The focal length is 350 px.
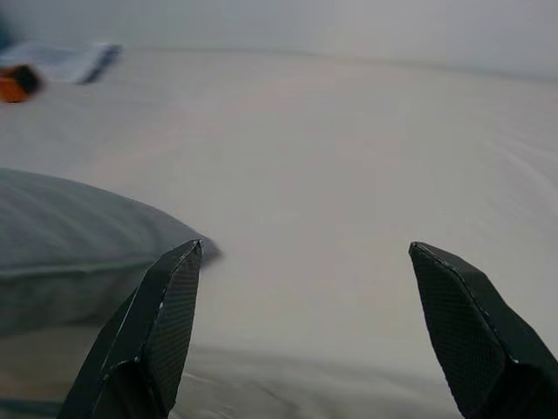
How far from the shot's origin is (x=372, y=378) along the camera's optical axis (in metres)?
0.40

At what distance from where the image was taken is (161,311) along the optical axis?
0.251ft

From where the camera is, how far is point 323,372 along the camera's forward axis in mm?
400

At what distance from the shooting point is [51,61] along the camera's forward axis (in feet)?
3.09

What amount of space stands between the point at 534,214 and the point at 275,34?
701mm

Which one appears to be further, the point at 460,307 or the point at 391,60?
the point at 391,60

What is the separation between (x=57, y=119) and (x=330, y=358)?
0.78m

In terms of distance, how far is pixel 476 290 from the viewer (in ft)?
0.27

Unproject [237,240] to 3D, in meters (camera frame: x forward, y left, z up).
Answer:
(0.509, 0.059, -0.049)

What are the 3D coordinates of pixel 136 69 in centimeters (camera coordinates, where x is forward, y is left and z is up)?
(90.2, 36.3, 35.0)

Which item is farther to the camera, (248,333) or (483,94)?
(483,94)

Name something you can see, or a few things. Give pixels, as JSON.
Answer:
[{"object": "bed", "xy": [349, 174]}]

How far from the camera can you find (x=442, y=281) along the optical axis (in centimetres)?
9.2

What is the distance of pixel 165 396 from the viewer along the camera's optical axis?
7.6 centimetres

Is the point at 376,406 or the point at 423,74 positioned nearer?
the point at 376,406

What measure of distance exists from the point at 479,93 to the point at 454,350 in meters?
0.91

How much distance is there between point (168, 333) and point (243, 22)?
3.111ft

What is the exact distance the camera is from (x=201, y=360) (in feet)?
1.33
